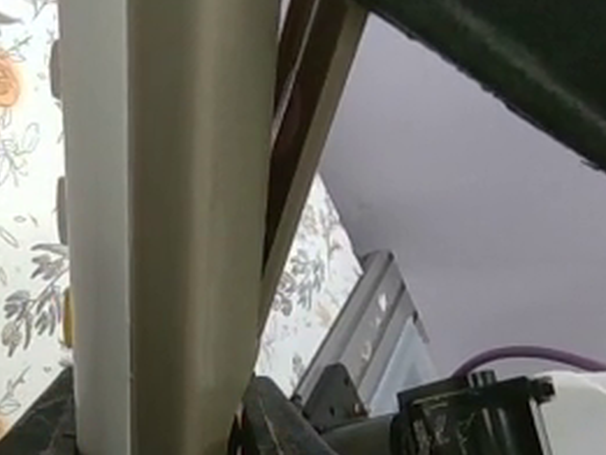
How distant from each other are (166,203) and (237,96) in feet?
0.04

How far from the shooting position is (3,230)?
375mm

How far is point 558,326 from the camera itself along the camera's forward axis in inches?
31.55

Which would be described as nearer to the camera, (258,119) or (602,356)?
(258,119)

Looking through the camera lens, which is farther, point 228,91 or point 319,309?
point 319,309

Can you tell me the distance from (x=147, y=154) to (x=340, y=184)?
71.6 centimetres

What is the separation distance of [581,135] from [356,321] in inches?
24.04

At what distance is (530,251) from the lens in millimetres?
782

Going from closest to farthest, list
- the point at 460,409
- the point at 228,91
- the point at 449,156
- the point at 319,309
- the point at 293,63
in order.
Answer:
the point at 228,91
the point at 293,63
the point at 460,409
the point at 319,309
the point at 449,156

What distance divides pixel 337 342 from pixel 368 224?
174 millimetres

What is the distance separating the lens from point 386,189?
78.9cm

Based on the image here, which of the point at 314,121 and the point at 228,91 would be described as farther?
the point at 314,121

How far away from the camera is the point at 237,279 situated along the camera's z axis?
0.325 ft

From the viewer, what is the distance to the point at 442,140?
763 millimetres

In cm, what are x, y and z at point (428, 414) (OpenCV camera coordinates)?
(6.5, 9.9, 49.1)

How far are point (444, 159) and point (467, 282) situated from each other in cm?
11.2

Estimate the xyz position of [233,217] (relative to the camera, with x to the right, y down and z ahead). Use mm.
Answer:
(-7, -1, 93)

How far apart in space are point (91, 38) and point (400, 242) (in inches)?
28.92

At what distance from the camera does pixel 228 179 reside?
0.294 feet

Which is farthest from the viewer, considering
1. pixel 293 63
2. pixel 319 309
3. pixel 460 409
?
pixel 319 309

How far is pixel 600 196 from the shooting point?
2.469ft

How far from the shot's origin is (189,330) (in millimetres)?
92

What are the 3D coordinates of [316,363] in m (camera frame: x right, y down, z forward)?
(0.008, 0.091, 0.616)
